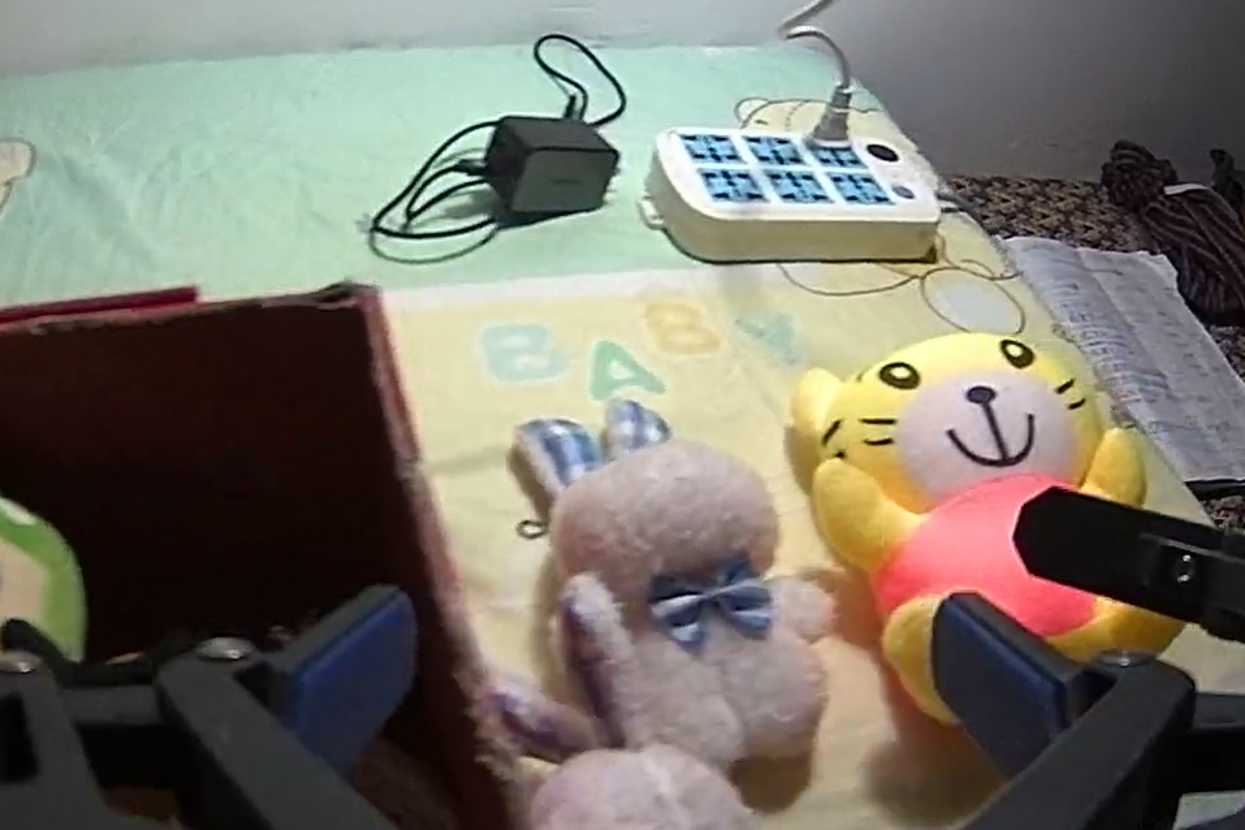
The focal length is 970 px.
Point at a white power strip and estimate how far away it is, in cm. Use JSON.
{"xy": [727, 193], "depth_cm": 52.1}
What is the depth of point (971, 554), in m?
0.336
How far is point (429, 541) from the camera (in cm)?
20.9
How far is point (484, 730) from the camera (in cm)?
17.8
